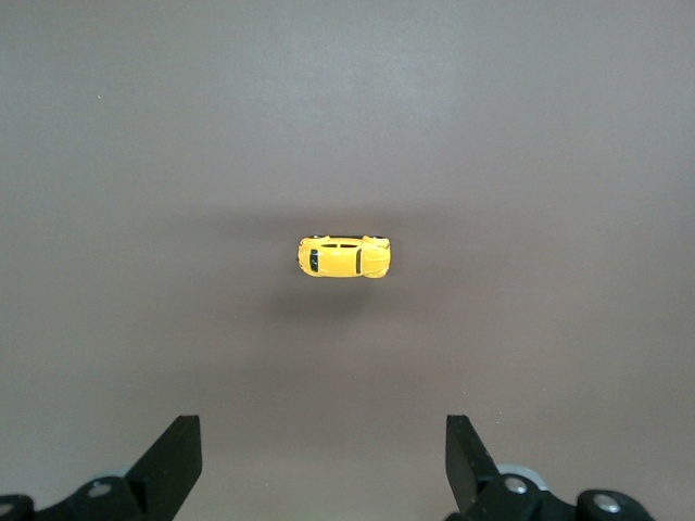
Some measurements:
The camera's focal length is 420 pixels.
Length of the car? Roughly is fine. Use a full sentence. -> Taking its longest dimension, the car measures about 104 millimetres.
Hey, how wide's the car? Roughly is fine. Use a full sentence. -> From the image, the width of the car is estimated at 47 millimetres.
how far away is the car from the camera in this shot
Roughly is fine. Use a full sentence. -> From the viewpoint of this photo, the car is 464 millimetres away.
